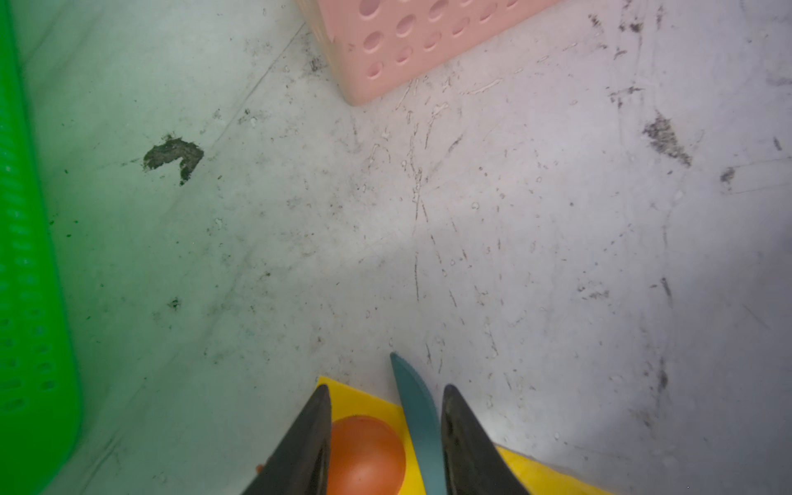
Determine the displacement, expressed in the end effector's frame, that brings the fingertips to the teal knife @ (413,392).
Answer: 12 millimeters right, 24 millimeters down, 22 millimeters forward
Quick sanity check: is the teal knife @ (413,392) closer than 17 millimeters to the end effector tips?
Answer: no
